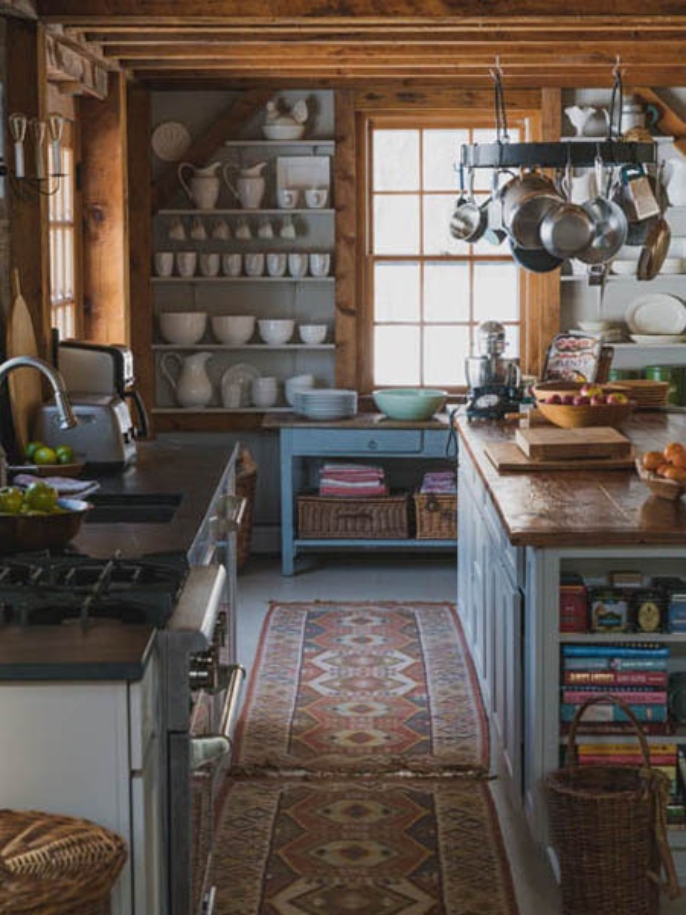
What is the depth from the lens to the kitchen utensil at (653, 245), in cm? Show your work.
Opposite edges: (664, 218), (644, 281)
Actual span across the view ≈ 27.1 cm
Apparent span = √((664 − 644)² + (281 − 218)²) = 66 px
Focal length ≈ 1550 px
Distance from the camera = focal length × actual span / apparent span = 1550 × 27.1 / 66 = 636.4 cm
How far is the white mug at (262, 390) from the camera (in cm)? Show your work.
Opposite edges: (264, 375), (264, 409)
Actual span across the view ≈ 18.4 cm
Apparent span = 409 − 375 = 34 px
Distance from the camera = focal length × actual span / apparent span = 1550 × 18.4 / 34 = 838.8 cm
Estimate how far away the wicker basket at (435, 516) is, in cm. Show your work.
Opposite edges: (435, 494), (435, 540)
Actual span across the view ≈ 24.1 cm
Apparent span = 540 − 494 = 46 px
Distance from the camera = focal length × actual span / apparent span = 1550 × 24.1 / 46 = 812.1 cm
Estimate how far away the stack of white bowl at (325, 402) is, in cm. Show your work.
Opposite edges: (292, 403), (357, 403)
Actual span across the view ≈ 34.1 cm
Apparent span = 357 − 292 = 65 px
Distance from the camera = focal length × actual span / apparent span = 1550 × 34.1 / 65 = 813.2 cm
